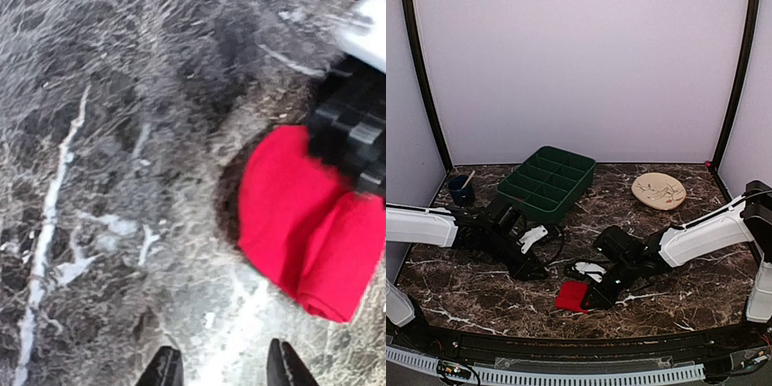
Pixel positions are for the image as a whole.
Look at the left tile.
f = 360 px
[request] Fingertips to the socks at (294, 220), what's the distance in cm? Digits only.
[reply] 9.0
